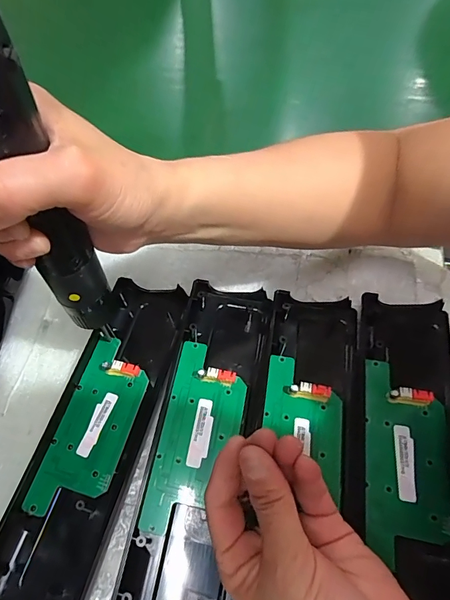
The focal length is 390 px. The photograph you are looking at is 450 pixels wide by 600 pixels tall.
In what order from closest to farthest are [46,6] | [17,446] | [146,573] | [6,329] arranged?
[146,573]
[17,446]
[6,329]
[46,6]

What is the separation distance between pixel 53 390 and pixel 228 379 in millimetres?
140

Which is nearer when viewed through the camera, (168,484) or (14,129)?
(14,129)

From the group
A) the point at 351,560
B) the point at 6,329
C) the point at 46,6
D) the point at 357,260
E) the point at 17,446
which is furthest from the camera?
the point at 46,6

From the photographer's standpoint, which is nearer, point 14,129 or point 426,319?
point 14,129

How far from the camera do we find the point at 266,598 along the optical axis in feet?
0.526

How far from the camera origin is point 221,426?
0.275 m

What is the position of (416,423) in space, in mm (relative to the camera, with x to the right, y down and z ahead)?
(130, 89, 282)

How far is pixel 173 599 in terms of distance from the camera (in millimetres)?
222

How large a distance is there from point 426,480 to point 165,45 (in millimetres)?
1055

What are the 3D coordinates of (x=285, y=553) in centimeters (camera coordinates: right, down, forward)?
(2.5, 11.0, 16.1)

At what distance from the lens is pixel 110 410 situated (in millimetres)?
275

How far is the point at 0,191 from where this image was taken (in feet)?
0.468

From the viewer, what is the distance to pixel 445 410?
0.290 meters

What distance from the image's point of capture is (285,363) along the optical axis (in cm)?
30.4

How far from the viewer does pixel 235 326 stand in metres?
0.329

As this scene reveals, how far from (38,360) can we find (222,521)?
0.206 meters

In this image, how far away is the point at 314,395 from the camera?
0.287 meters

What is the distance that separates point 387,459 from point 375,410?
0.110 ft

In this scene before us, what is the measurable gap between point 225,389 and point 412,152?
0.202m

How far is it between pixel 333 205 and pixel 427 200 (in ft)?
0.199

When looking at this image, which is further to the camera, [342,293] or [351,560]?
[342,293]

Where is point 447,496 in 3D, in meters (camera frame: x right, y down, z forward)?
(0.139, 0.127, 0.256)
